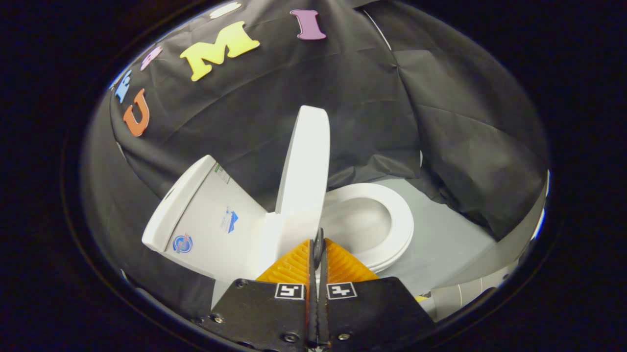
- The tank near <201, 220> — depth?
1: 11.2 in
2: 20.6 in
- 1
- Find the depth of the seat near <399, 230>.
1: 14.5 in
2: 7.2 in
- 1
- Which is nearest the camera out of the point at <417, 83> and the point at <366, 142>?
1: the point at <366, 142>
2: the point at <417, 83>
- 2
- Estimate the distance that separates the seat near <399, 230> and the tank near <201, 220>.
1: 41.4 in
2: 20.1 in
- 2
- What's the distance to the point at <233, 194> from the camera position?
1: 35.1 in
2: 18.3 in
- 2
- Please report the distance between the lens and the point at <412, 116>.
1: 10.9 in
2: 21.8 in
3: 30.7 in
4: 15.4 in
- 3
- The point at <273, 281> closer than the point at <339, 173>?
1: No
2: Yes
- 2
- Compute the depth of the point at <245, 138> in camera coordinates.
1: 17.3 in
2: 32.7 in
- 2
